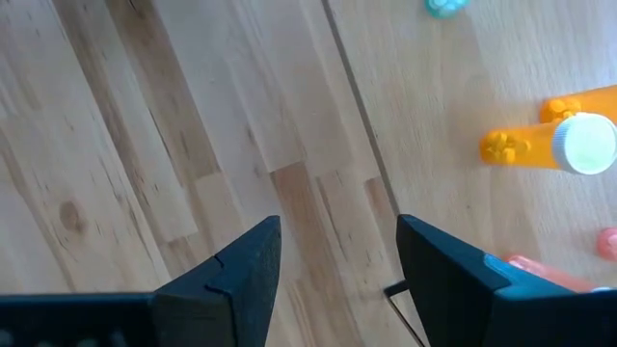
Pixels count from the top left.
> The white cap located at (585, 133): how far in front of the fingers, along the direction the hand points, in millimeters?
About 35mm along the axis.
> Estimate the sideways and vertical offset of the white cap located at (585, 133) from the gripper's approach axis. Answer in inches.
In the tool frame, pointing the fingers straight at the white cap located at (585, 133) calls for a shift of 4.2in to the right and 1.0in up.
